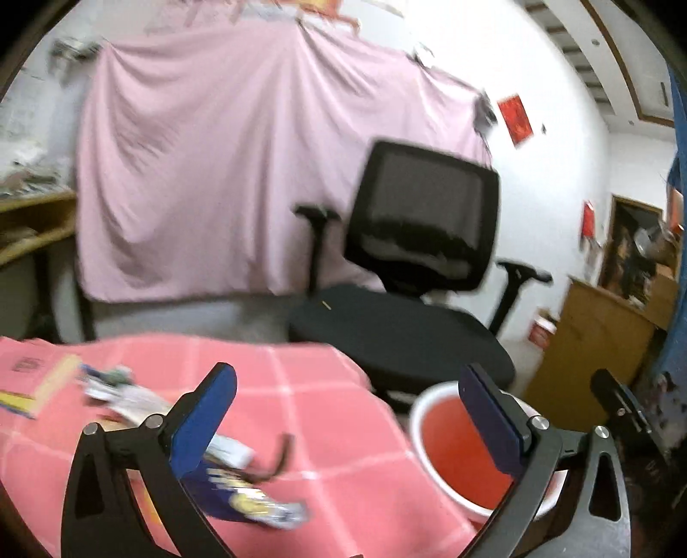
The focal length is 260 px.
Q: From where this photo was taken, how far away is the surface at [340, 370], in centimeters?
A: 33.1
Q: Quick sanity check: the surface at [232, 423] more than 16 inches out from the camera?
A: no
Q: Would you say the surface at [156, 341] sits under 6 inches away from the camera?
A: no
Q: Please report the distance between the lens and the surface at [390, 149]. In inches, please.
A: 29.6
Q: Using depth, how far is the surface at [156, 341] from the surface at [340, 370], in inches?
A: 10.0
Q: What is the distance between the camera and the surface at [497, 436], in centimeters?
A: 6.8
